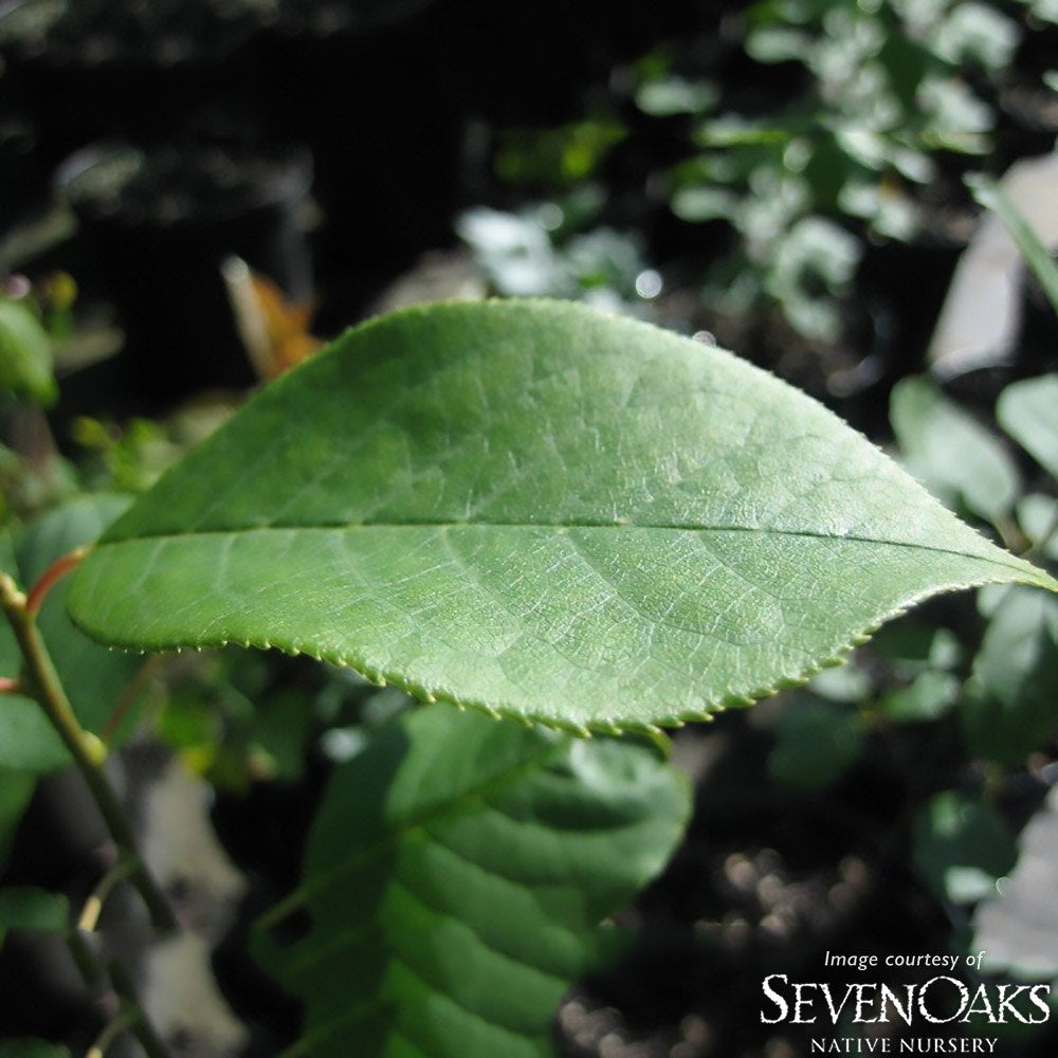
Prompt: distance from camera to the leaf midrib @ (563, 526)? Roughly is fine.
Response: Depth: 5 in.

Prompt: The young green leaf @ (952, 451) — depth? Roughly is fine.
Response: Maybe 7 in.

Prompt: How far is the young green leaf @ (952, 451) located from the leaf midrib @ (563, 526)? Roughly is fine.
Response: Somewhere around 3 in.

